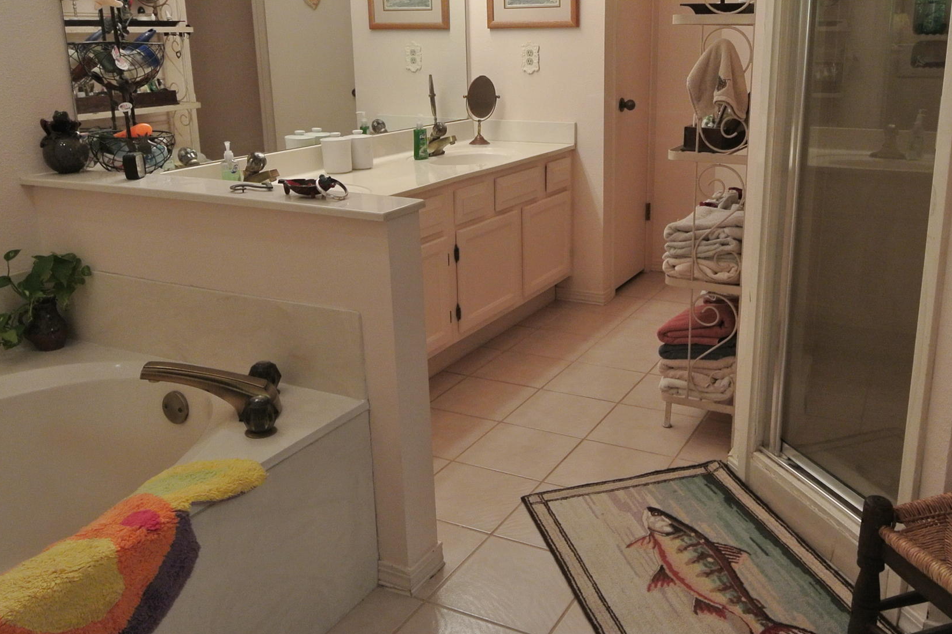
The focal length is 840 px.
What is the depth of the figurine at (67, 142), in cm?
227.6
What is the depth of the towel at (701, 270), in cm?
274.1
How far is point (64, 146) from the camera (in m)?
2.211
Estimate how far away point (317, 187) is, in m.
1.862
